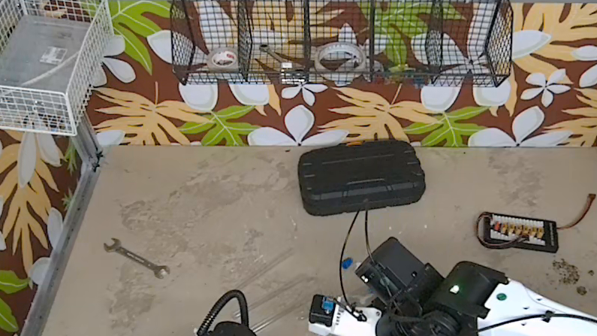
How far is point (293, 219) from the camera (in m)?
1.114
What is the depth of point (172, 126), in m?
1.221
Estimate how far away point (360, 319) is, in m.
0.692
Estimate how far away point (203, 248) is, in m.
1.070
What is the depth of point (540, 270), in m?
1.038
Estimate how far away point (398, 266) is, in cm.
62.8
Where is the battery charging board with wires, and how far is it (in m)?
(495, 228), 1.079 m
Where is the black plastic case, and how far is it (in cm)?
(351, 176), 110.2 cm
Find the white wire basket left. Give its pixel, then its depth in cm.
(28, 54), 87.0 cm
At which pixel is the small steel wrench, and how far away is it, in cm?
(116, 246), 107.4 cm
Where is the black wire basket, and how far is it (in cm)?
(272, 24), 101.8 cm
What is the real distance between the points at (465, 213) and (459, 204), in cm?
2.7
